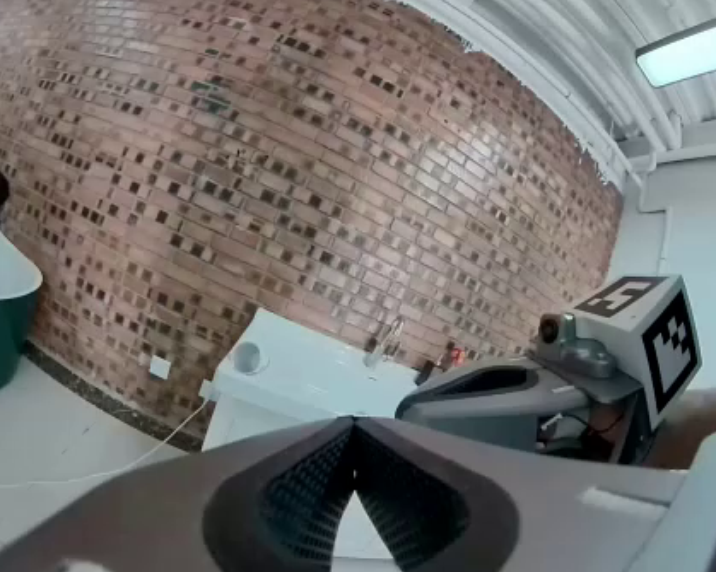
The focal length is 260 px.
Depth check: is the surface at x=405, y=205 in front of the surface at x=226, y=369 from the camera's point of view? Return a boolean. false
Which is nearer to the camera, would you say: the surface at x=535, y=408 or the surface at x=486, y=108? The surface at x=535, y=408 is the nearer one.
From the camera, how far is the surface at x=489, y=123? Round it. Around 109 cm.
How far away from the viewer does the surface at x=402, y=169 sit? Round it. Somewhere near 103 cm.
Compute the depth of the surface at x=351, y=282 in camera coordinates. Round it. Approximately 105 cm.
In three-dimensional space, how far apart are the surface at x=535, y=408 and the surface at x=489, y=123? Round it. About 143 cm, straight-line.
